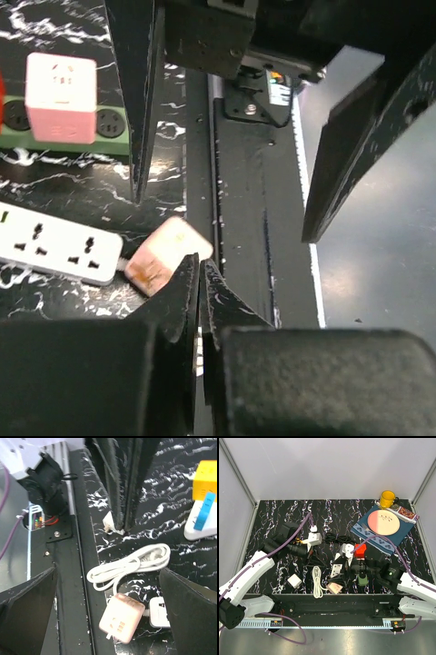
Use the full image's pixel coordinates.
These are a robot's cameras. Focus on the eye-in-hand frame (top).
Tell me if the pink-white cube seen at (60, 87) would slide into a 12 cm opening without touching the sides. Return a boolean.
true
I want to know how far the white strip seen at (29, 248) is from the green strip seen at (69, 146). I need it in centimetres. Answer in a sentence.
The distance separating the white strip seen at (29, 248) and the green strip seen at (69, 146) is roughly 12.3 cm.
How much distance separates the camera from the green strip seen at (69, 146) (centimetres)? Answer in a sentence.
The depth of the green strip seen at (69, 146) is 38.6 cm.
